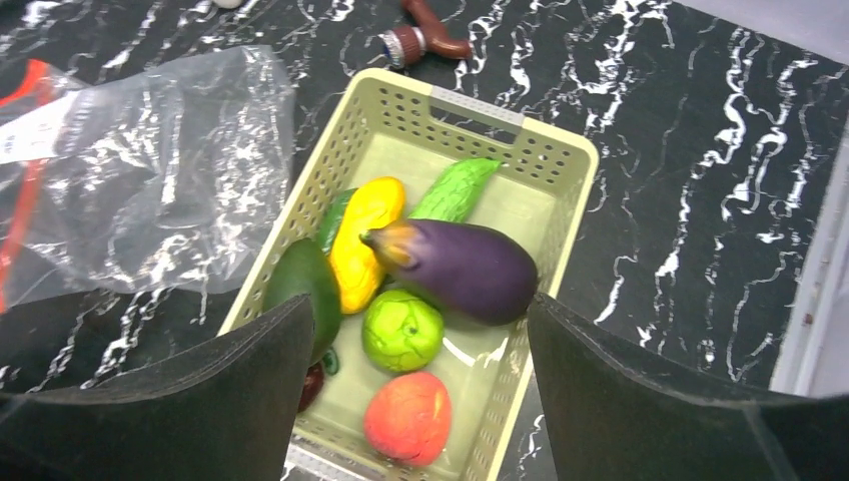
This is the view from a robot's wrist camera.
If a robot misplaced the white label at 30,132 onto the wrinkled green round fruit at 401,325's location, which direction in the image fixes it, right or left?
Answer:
left
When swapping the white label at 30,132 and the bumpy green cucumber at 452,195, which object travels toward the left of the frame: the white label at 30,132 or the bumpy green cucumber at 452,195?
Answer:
the bumpy green cucumber
